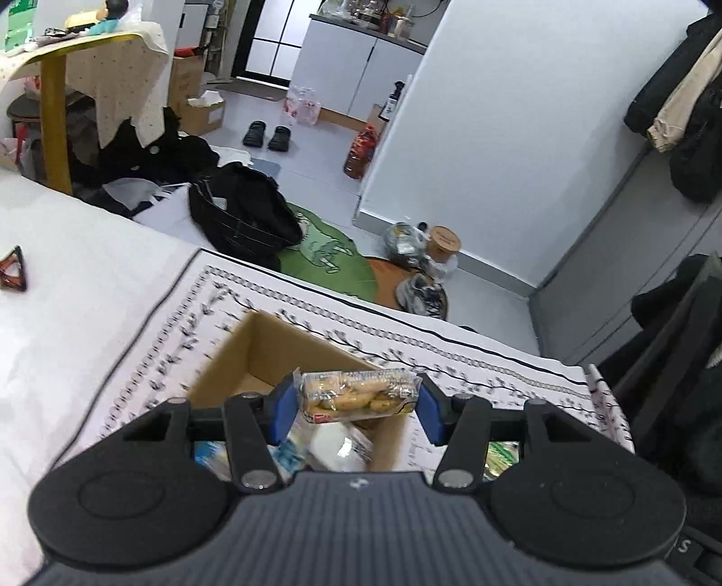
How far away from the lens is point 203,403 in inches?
8.89

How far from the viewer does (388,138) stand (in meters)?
1.14

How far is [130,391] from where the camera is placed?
0.26 metres

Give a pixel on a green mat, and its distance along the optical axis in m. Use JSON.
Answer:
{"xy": [330, 257], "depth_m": 1.171}

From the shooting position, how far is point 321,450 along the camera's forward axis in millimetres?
239

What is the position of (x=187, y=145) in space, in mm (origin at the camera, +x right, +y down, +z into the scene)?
(-686, -626, 1123)

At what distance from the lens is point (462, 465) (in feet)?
0.21

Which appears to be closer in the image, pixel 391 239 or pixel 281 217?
pixel 281 217

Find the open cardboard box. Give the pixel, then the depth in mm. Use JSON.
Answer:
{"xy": [271, 347], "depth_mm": 282}

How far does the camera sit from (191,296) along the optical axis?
14.06 inches

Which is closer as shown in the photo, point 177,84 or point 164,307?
point 164,307

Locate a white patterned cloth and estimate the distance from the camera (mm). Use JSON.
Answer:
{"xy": [474, 361], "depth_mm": 424}

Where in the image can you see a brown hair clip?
(14, 271)

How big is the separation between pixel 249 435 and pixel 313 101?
2.31 meters

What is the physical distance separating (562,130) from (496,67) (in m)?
0.33

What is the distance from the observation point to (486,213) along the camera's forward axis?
4.111ft

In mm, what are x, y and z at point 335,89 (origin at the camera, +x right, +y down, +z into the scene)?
(-153, -1467, 1996)

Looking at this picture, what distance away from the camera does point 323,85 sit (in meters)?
1.99

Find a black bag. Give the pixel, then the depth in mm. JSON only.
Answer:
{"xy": [244, 217], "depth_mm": 926}

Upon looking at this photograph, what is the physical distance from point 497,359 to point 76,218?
652 mm

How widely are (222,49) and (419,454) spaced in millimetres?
3171

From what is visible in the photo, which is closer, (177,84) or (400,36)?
(177,84)
